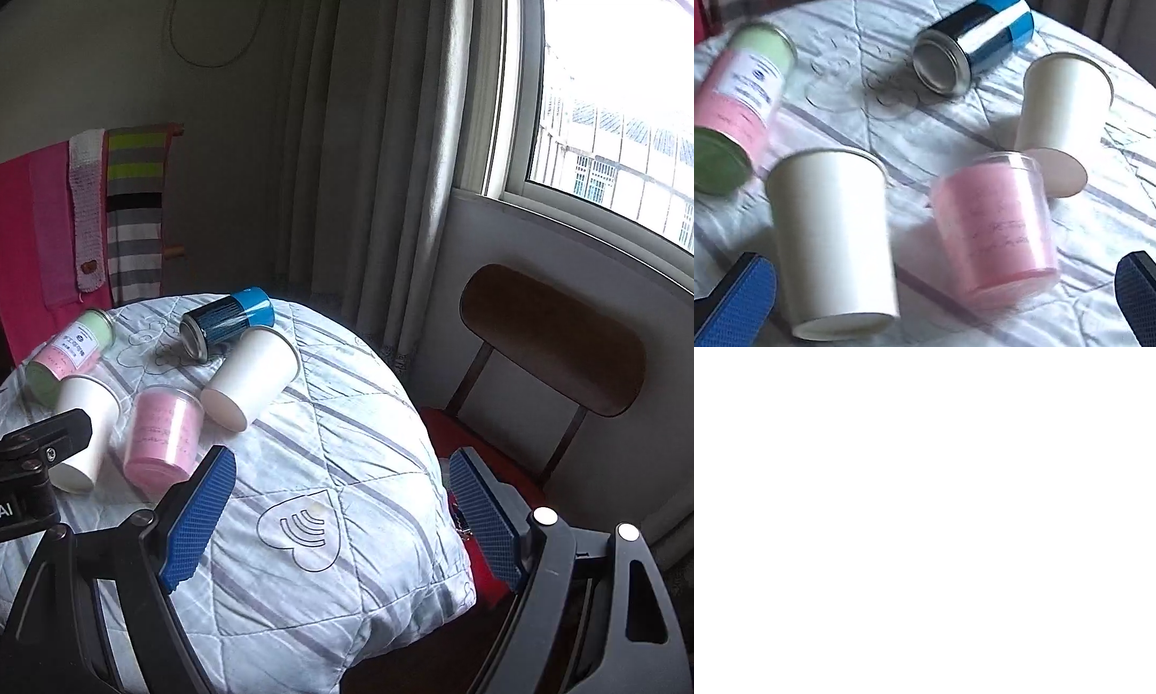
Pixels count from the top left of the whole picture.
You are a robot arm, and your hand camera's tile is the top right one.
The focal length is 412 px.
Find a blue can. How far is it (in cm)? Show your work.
Position in the image: (975, 38)
Opposite edges: (954, 11), (990, 70)
Size in the image = √((990 - 954)² + (70 - 11)²) = 69 px
True size ≈ 5.8 cm
Depth = focal length · true size / size in the image = 412 · 5.8 / 69 = 34.6 cm
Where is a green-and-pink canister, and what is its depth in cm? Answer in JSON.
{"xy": [732, 112], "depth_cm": 23.6}
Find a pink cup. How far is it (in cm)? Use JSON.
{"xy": [995, 221], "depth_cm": 19.7}
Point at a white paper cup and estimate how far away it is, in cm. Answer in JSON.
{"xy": [835, 245], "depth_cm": 18.1}
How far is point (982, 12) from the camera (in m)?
0.34
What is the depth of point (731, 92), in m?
0.24
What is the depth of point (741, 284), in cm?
9.1
